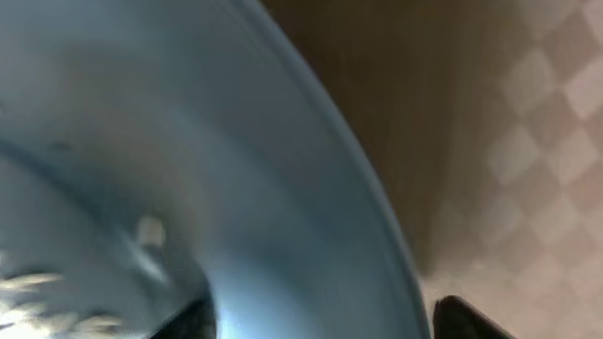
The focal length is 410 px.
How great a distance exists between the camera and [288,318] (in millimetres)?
97

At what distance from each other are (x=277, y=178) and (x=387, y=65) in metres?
0.034

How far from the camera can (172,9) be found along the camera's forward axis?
0.249 feet

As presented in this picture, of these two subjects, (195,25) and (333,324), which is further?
(333,324)

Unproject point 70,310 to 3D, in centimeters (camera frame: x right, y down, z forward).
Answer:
(-5.0, 3.1, 9.1)

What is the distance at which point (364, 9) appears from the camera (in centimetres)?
8.3

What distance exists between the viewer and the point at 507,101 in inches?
3.66

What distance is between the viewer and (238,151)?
85 millimetres

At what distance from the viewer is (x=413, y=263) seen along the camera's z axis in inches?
4.03

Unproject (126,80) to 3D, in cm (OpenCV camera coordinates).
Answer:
(-3.3, -1.7, 7.9)

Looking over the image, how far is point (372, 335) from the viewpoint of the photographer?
0.100 metres

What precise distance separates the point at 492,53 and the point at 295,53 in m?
0.044

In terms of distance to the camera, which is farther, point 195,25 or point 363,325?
point 363,325

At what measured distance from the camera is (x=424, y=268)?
0.339ft

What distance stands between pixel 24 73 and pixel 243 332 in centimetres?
7.1

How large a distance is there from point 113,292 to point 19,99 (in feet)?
0.143

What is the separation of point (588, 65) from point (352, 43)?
5.9 cm

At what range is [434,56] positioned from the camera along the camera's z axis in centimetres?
8.7

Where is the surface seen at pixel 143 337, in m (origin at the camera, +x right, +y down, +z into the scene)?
(-0.036, 0.039, 0.095)

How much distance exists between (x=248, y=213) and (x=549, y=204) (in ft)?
0.257
